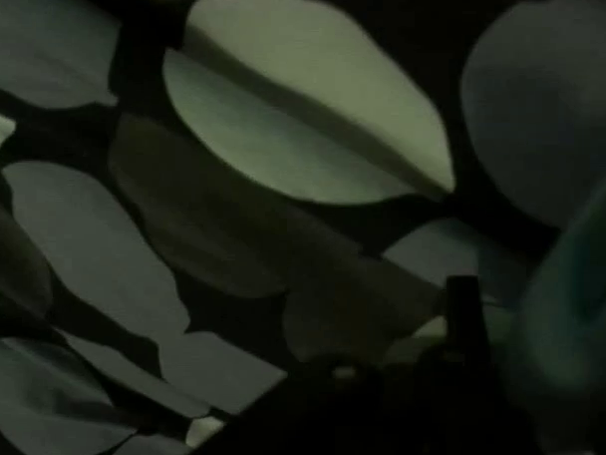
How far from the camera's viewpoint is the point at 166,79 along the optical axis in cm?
20.9

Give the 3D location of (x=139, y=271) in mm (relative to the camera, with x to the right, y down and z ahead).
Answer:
(-63, 17, 292)

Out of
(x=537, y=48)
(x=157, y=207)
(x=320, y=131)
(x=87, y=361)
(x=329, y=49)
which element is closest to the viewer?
(x=537, y=48)

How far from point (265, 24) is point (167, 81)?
4.1 cm

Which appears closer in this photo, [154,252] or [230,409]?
[154,252]

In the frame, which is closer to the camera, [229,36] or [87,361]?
[229,36]

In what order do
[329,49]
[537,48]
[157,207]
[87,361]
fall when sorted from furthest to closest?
[87,361], [157,207], [329,49], [537,48]

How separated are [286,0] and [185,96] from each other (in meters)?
0.051

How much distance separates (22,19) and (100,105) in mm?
31

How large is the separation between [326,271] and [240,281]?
1.48 inches

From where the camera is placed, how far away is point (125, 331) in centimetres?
33.9

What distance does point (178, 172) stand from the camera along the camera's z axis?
23.7cm

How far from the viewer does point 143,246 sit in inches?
10.92

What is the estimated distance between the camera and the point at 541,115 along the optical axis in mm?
155

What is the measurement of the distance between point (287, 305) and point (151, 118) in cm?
8.0

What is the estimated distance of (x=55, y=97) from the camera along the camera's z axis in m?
0.240

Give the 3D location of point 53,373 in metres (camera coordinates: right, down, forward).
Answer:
(-0.141, 0.083, 0.428)

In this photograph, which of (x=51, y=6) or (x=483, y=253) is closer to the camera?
(x=483, y=253)

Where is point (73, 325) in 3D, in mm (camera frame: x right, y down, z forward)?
(-111, 48, 367)

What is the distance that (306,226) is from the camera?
22.8cm

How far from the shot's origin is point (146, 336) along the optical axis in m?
0.334

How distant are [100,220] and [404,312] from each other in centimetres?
12.3

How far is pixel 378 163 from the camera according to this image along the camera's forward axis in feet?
0.645
